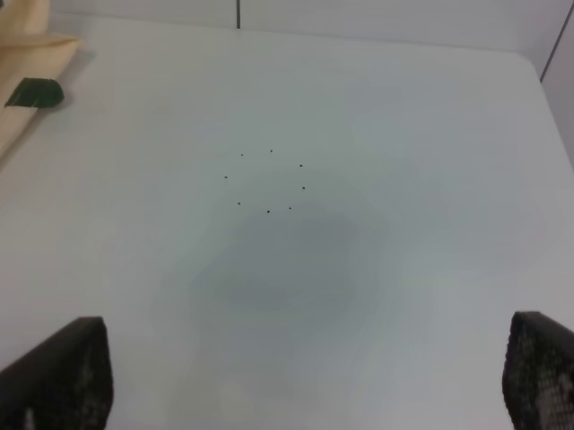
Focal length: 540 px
- Estimate the camera's range to pixel (81, 406). Answer in a sentence.
- Pixel (81, 406) is at a depth of 0.116 m.
- Now find how far pixel (93, 13) is from pixel (376, 173). Answer in a sentence.
- The actual distance between pixel (376, 173) and pixel (93, 13) is close to 0.446 m.
- Depth reading at pixel (300, 343)? Answer in a sentence.
- The range from the camera to pixel (300, 343) is 0.398 m.
